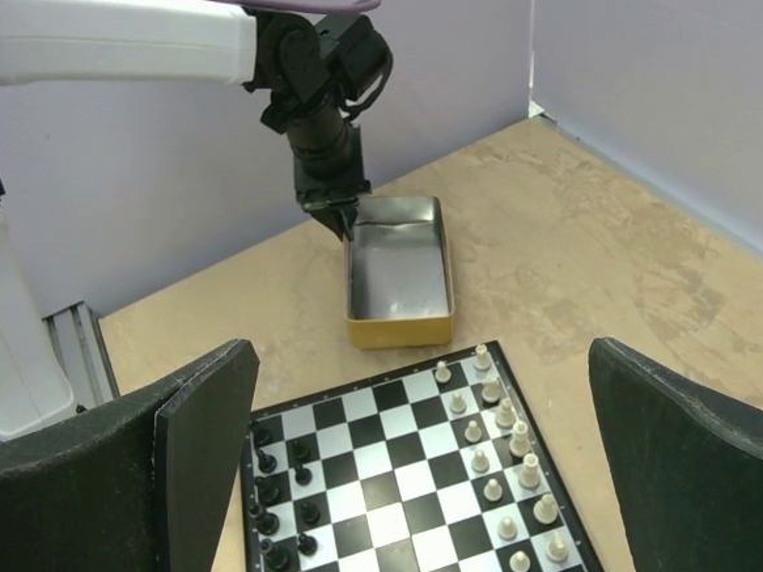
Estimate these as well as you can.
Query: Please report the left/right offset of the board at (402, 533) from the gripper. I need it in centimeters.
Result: 1.9 cm to the left
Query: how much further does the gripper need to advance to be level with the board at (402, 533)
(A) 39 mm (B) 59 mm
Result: (B)
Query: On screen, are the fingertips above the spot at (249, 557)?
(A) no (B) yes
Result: (B)
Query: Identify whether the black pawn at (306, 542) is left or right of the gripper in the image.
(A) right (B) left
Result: (B)
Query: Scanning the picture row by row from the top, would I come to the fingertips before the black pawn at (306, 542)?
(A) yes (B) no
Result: (A)
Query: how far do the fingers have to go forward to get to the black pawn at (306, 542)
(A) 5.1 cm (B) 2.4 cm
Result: (A)
